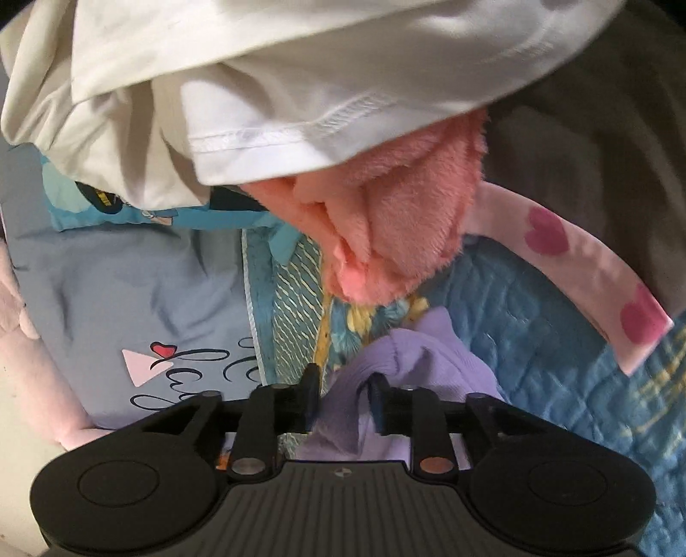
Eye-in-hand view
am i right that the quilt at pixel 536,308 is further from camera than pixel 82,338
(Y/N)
N.
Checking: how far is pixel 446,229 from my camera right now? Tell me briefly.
It's roughly 14.8 centimetres from the lens.
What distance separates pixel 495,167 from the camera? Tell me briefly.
Close to 11.1 centimetres.
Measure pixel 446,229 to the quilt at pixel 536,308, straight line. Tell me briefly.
It comes to 5.8 centimetres.
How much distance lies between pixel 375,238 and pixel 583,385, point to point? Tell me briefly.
approx 13.5 centimetres
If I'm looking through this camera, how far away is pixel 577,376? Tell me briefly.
It's roughly 11.3 centimetres from the lens.
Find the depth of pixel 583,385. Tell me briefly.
Depth: 11.0 centimetres.
